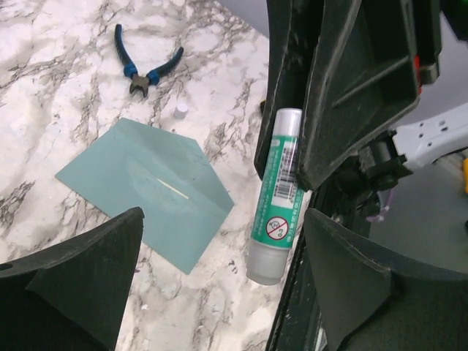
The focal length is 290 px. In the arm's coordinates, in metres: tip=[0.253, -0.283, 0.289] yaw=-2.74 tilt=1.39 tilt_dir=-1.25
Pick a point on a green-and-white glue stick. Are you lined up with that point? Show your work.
Green-and-white glue stick: at (278, 197)
Where the gripper would land if lowered straight down: (145, 285)
Error right in the picture ≈ 0.011 m
Error up in the picture ≈ -0.003 m
Picture right, in the arm's axes = (cos(yaw), sin(yaw)) = (cos(-2.74), sin(-2.74)) = (-0.920, -0.391)
Picture up, in the arm's axes = (-sin(yaw), cos(yaw)) = (0.391, -0.920)
Move = error right × picture right + error up × picture up = 0.011 × (-0.920, -0.391) + (-0.003) × (0.391, -0.920) = (-0.011, -0.002) m
New position = tip + move = (0.253, -0.283) + (-0.011, -0.002) = (0.242, -0.285) m
Length of the move = √((-0.011)² + (-0.002)²) = 0.011 m
Lined up (within 0.02 m)? 0.011 < 0.02, so yes
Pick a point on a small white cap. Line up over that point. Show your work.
Small white cap: at (180, 110)
Where the gripper would land if lowered straight down: (145, 285)
Error right in the picture ≈ 0.012 m
Error up in the picture ≈ 0.272 m
Picture right, in the arm's axes = (cos(yaw), sin(yaw)) = (cos(-2.74), sin(-2.74)) = (-0.920, -0.391)
Picture up, in the arm's axes = (-sin(yaw), cos(yaw)) = (0.391, -0.920)
Move = error right × picture right + error up × picture up = 0.012 × (-0.920, -0.391) + 0.272 × (0.391, -0.920) = (0.095, -0.255) m
New position = tip + move = (0.253, -0.283) + (0.095, -0.255) = (0.348, -0.538) m
Length of the move = √(0.095² + (-0.255)²) = 0.272 m
Lined up to begin with (within 0.02 m)? 0.272 ≥ 0.02, so no
